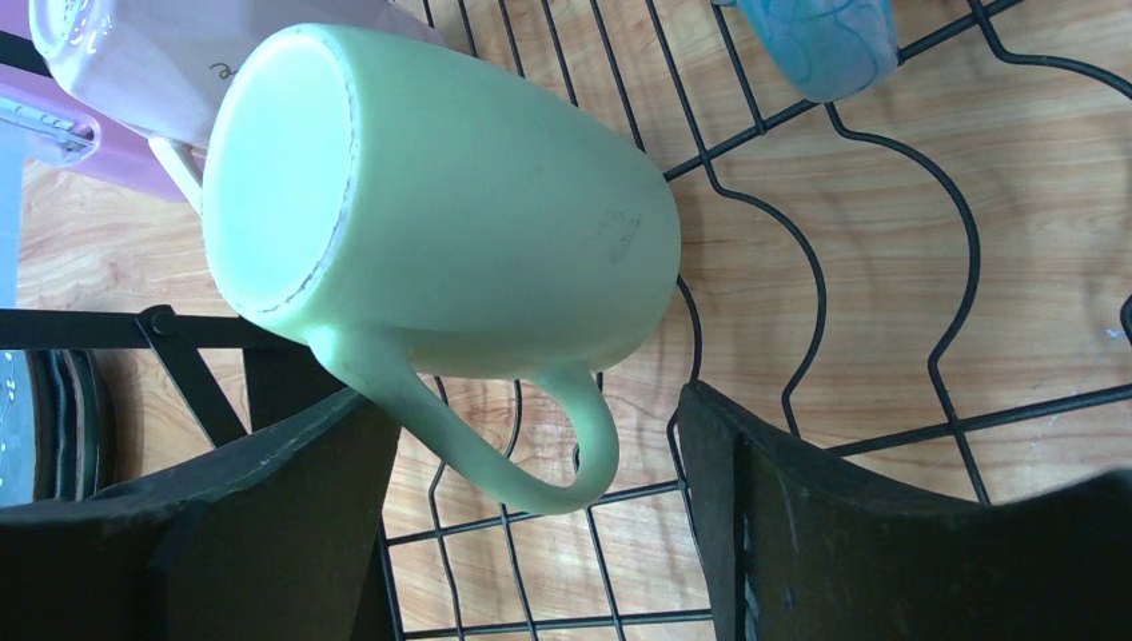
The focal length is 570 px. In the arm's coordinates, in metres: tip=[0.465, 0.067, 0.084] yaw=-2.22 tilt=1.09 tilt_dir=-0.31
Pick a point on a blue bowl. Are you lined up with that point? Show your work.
Blue bowl: pixel (826, 39)
Spot straight below the gripper: (537, 386)
Offset right in the picture ~ 0.076 m
Offset up in the picture ~ 0.062 m
Picture right, in the arm's axes = (cos(yaw), sin(yaw)) = (cos(-2.22), sin(-2.22)) = (-0.605, -0.797)
Picture up, in the arm's axes = (-sin(yaw), cos(yaw)) = (0.797, -0.605)
Move = offset right * picture right + offset up * picture up = 0.076 * (-0.605, -0.797) + 0.062 * (0.797, -0.605) = (0.003, -0.098) m
Goal = tip + move = (0.465, 0.067) + (0.003, -0.098) = (0.468, -0.031) m
Distance to move = sqrt(0.003**2 + (-0.098)**2) = 0.098 m
Lined up (within 0.02 m)? 0.098 >= 0.02, so no
